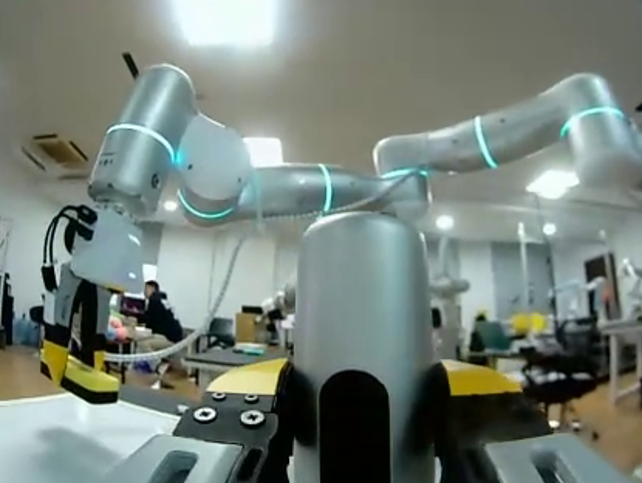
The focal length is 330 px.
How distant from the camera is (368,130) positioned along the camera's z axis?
2858mm

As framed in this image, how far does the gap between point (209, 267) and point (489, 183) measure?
4.25 m

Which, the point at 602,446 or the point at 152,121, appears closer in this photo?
the point at 152,121

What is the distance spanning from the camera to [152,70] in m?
0.35

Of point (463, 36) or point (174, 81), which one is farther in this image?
point (463, 36)

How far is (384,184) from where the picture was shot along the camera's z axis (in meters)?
0.58

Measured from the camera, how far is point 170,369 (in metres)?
3.90

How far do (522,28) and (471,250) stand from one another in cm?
384.8

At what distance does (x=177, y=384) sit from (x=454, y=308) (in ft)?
11.51

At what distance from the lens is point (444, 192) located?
3860 mm

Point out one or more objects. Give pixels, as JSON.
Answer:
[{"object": "probe", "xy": [362, 412]}]

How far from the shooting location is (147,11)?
153.9 cm

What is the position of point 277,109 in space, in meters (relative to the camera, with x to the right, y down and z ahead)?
(-0.396, -1.119, 2.636)

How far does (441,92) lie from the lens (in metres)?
2.25

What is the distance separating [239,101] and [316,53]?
84.5cm

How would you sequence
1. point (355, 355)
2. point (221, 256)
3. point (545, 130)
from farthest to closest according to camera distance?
point (221, 256) → point (545, 130) → point (355, 355)

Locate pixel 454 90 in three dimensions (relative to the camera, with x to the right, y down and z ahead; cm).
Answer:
(101.3, -118.3, 221.4)

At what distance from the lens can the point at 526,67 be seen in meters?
1.80
